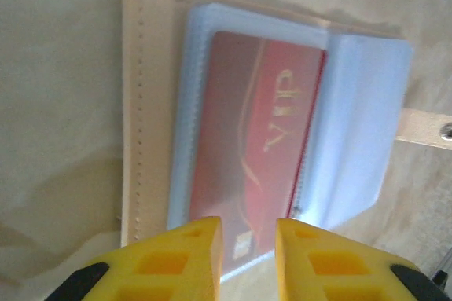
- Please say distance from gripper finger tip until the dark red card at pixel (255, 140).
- Approximately 1.2 in
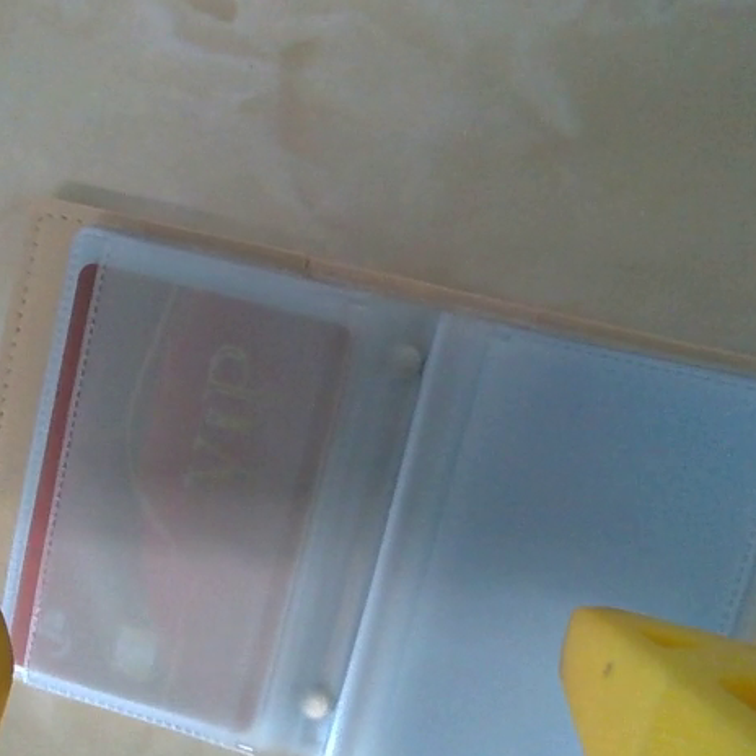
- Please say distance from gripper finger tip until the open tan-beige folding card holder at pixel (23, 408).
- Approximately 3.2 in
